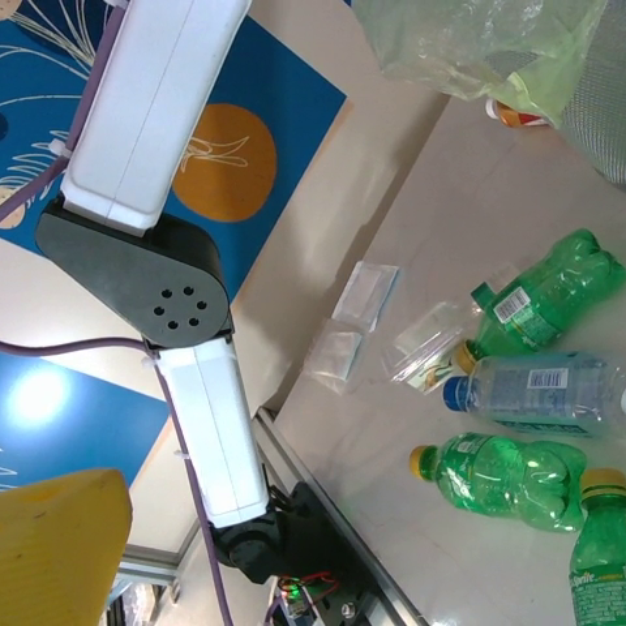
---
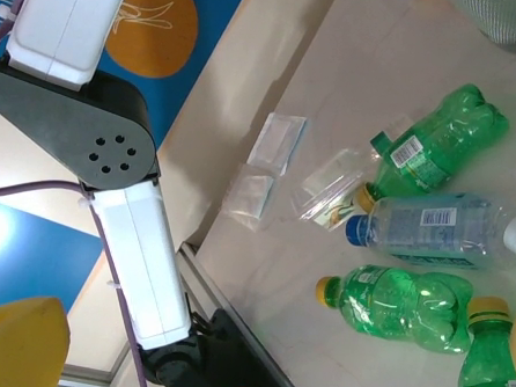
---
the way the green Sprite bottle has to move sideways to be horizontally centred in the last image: left.
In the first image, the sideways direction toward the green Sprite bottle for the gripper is right.
